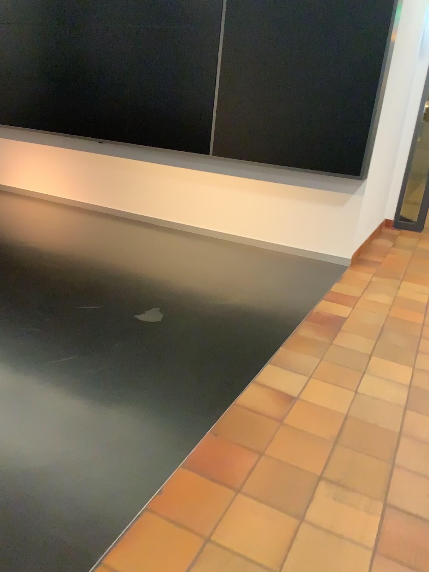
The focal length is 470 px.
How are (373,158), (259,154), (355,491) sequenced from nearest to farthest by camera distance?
(355,491) → (373,158) → (259,154)

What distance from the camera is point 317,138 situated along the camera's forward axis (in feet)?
14.1

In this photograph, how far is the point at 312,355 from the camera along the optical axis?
2.87 metres

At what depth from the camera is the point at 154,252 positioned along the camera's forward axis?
14.9 feet

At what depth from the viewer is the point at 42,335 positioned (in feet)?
9.07

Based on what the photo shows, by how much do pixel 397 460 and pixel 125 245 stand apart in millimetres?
3301

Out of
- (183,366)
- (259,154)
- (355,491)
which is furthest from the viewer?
(259,154)

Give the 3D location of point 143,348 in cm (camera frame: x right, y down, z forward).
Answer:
(-41, 40, 274)

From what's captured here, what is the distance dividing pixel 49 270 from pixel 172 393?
77.6 inches

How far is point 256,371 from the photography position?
2.62 m

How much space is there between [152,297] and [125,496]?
191 cm

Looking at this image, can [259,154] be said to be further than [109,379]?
Yes

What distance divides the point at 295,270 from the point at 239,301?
1038mm

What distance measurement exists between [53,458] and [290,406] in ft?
3.66

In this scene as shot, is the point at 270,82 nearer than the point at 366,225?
Yes

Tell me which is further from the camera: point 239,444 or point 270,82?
point 270,82

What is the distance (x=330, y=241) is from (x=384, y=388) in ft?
7.87

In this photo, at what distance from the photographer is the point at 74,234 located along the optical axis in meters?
4.85

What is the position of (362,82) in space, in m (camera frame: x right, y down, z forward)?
(1.26, -1.67, 4.02)

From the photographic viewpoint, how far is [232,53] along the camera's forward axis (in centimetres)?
445

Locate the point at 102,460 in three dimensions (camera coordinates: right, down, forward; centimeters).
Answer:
(-43, 71, 185)

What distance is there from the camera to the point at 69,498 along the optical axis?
5.45ft

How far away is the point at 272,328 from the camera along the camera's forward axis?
3.18m
